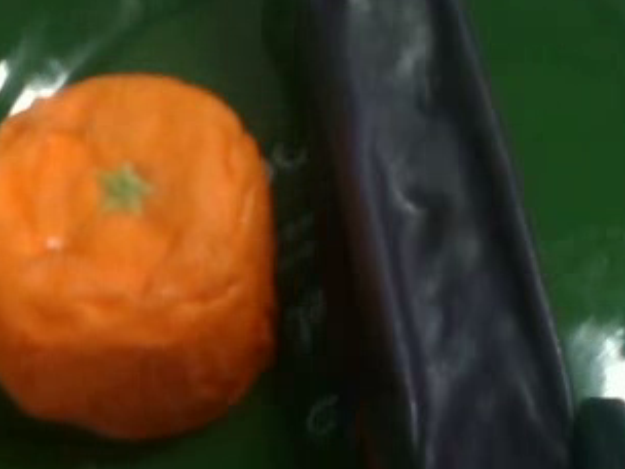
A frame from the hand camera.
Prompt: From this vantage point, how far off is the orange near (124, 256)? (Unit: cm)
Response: Roughly 19.8 cm.

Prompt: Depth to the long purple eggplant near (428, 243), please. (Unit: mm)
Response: Roughly 181 mm.

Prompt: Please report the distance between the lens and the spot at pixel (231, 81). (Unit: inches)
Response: Roughly 10.4 in.

